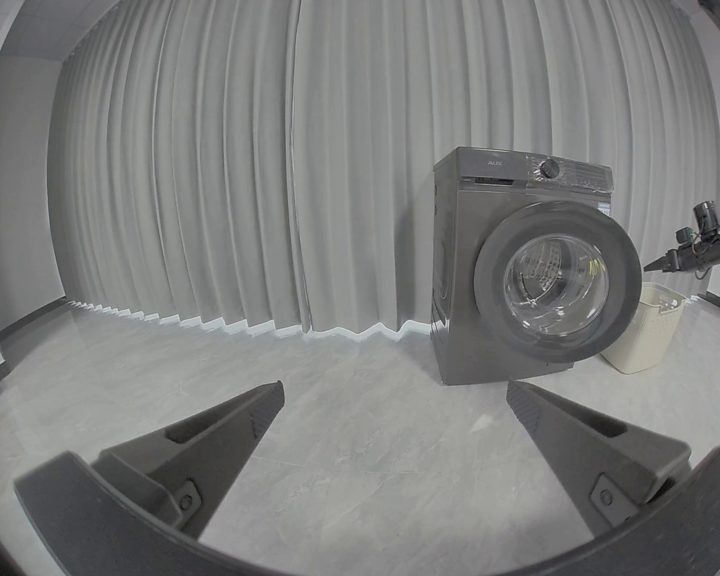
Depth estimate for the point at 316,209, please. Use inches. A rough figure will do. Roughly 42 inches.
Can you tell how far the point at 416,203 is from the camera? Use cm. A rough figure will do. Looks like 104 centimetres.
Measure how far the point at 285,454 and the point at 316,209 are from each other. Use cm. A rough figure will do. They're about 98 centimetres apart.
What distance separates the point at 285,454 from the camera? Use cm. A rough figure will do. The camera is 65 centimetres from the point at 285,454.
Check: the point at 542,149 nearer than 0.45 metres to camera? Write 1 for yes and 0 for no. 0
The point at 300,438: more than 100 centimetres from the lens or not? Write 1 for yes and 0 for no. 0
